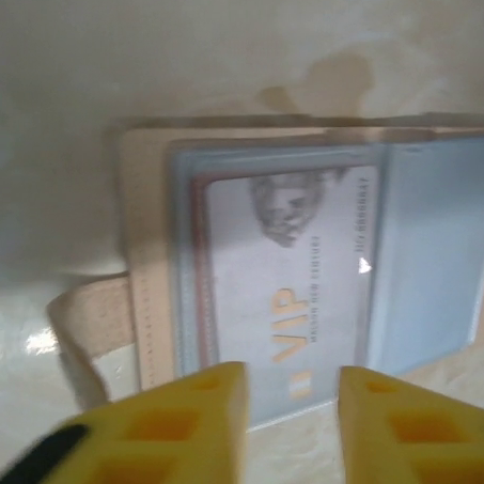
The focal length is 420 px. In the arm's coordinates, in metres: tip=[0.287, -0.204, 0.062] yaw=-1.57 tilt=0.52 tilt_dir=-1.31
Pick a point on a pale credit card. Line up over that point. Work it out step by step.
Pale credit card: at (286, 281)
Going straight down, the gripper lands at: (227, 304)
Error right in the picture ~ 0.020 m
Error up in the picture ~ 0.004 m
Picture right, in the arm's axes = (cos(yaw), sin(yaw)) = (cos(-1.57), sin(-1.57)) = (0.001, -1.000)
Picture up, in the arm's axes = (-sin(yaw), cos(yaw)) = (1.000, 0.001)
Move = error right * picture right + error up * picture up = 0.020 * (0.001, -1.000) + 0.004 * (1.000, 0.001) = (0.004, -0.020) m
New position = tip + move = (0.287, -0.204) + (0.004, -0.020) = (0.291, -0.224) m
Distance to move = sqrt(0.004**2 + (-0.020)**2) = 0.02040 m
Lined up to begin with (within 0.02 m)? 0.02040 >= 0.02, so no
